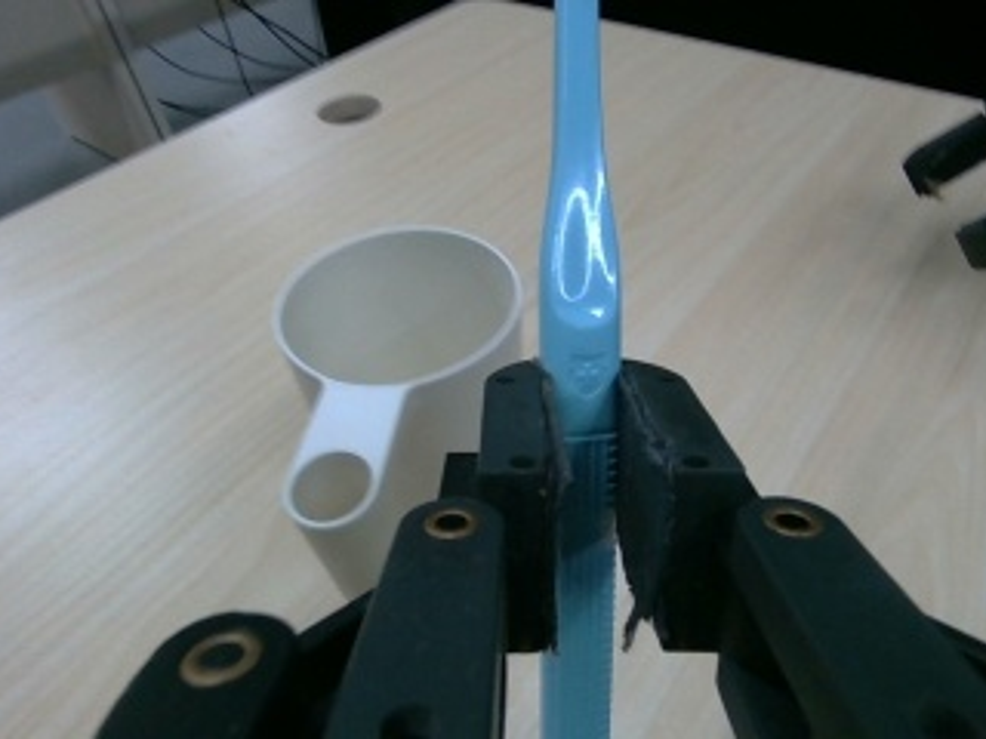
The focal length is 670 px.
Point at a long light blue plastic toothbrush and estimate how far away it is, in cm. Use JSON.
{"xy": [577, 241], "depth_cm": 9.5}
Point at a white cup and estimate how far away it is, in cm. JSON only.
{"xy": [399, 318], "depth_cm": 25.1}
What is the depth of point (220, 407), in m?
0.303
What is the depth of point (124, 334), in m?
0.341
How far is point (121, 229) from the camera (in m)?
0.408
